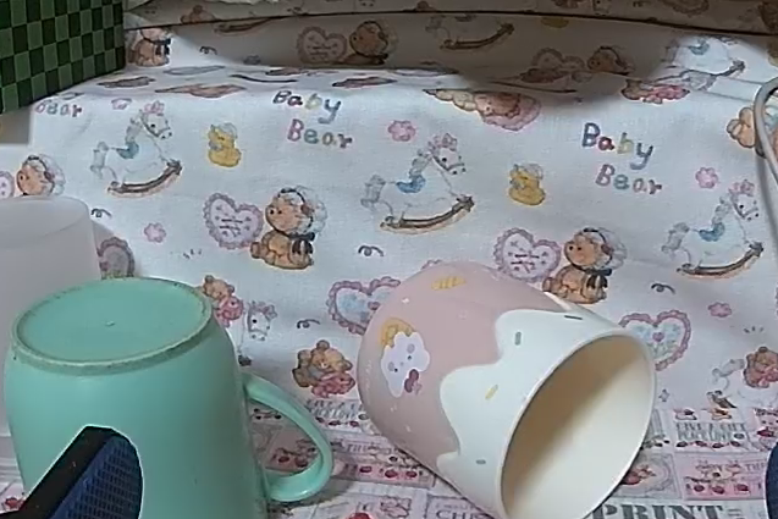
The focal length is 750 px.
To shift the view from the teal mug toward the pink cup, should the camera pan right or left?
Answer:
right
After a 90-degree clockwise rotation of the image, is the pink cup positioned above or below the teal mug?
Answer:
below
